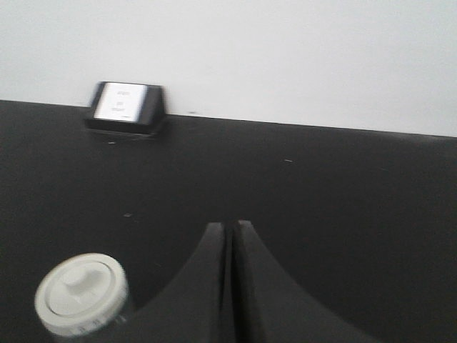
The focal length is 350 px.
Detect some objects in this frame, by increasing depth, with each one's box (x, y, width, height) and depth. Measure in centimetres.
white round jar: [35, 253, 98, 89], 32.5 cm
black box: [84, 81, 82, 53], 72.1 cm

